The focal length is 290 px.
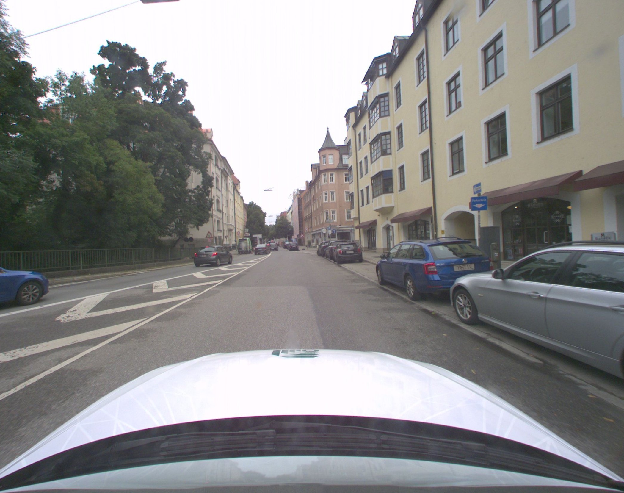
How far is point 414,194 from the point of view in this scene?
2106 cm

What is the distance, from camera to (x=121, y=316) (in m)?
6.01

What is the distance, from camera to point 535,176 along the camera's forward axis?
11.4 m

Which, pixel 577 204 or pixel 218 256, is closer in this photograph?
pixel 577 204

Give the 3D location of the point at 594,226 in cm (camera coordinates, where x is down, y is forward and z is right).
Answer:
(-62, 956, 867)

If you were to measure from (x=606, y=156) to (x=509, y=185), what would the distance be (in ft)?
11.8

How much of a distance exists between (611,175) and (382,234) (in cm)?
1921

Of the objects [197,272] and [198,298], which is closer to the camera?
[198,298]

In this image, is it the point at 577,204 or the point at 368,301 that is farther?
the point at 577,204

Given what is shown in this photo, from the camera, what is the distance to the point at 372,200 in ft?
97.5

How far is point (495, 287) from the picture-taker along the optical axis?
4572 millimetres

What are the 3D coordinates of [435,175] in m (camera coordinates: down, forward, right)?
(-4.27, 18.15, 7.50)

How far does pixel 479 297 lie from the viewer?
4907 mm

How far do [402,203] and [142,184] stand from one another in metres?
19.3

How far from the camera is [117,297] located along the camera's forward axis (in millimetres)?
8522

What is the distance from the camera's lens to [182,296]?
27.7 ft

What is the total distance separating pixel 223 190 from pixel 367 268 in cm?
4852

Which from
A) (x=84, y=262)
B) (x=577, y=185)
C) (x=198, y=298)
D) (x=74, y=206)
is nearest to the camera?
(x=198, y=298)

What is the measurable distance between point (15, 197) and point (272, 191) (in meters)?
35.9

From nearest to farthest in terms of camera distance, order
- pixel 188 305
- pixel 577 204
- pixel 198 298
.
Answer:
pixel 188 305, pixel 198 298, pixel 577 204

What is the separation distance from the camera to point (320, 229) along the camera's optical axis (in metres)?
58.1

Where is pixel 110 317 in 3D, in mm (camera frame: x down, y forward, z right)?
(1524, 5993, -4380)

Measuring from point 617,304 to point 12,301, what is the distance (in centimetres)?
1122
